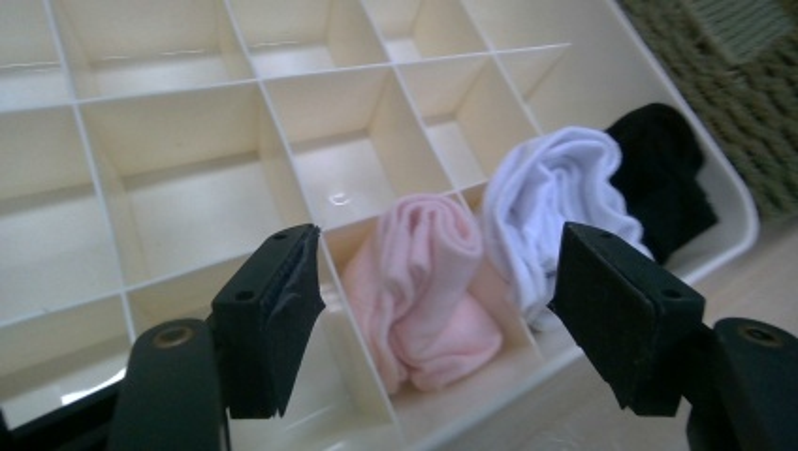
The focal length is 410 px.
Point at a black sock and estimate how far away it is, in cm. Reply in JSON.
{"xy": [663, 170], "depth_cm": 17.1}
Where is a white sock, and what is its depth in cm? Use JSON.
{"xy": [554, 198], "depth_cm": 15.6}
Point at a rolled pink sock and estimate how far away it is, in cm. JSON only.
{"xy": [424, 290], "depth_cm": 13.0}
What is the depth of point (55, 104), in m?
0.12
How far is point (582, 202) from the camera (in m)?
0.15
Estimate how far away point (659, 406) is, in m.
0.07
